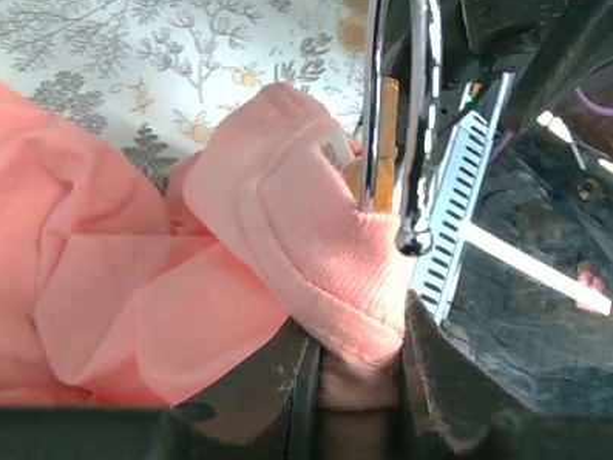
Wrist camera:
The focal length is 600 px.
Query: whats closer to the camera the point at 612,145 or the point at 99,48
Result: point at 99,48
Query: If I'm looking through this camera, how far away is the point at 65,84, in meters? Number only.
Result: 0.40
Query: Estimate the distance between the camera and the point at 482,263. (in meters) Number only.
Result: 0.53
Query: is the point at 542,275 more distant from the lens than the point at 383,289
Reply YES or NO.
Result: YES
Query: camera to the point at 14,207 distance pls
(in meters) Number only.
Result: 0.37
